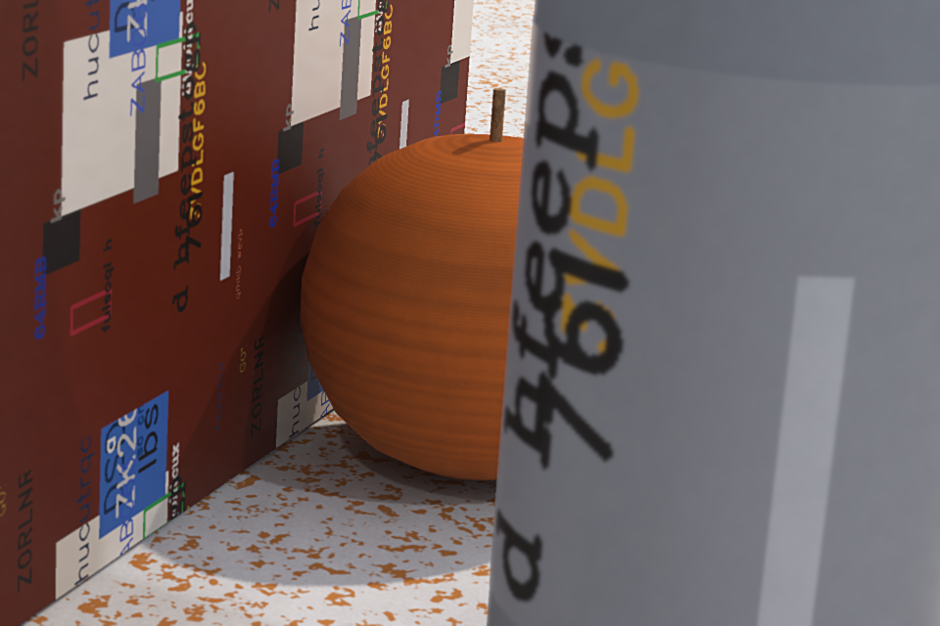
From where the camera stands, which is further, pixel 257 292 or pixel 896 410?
pixel 257 292

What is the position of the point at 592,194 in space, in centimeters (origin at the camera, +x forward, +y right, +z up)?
(25.5, 1.4, 1.4)

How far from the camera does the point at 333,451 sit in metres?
0.45

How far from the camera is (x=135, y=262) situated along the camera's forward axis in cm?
37.4

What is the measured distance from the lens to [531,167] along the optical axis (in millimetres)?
267

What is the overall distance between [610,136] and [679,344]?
2.5 centimetres

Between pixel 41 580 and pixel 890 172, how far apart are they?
17.6 cm

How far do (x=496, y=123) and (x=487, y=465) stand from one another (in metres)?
0.07

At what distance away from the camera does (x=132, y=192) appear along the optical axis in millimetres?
369

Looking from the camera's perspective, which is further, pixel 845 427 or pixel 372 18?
pixel 372 18

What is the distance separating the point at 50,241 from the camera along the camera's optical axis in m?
0.35

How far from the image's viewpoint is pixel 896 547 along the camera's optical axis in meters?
0.26

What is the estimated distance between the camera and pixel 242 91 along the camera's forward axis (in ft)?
1.32

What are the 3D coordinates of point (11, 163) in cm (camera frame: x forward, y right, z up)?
(33.1, -7.0, 2.3)

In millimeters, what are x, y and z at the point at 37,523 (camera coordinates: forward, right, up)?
(357, -71, -34)

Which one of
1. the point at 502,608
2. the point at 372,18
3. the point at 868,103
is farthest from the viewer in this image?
the point at 372,18

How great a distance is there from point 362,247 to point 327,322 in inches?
0.65

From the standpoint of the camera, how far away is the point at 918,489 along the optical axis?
10.36 inches

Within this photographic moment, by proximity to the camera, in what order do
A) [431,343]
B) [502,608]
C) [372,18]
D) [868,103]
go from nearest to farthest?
[868,103] < [502,608] < [431,343] < [372,18]

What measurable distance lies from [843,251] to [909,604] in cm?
4.9

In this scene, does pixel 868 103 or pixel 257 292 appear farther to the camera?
pixel 257 292

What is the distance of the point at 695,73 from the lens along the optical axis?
0.800ft

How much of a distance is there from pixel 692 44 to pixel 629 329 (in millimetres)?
34
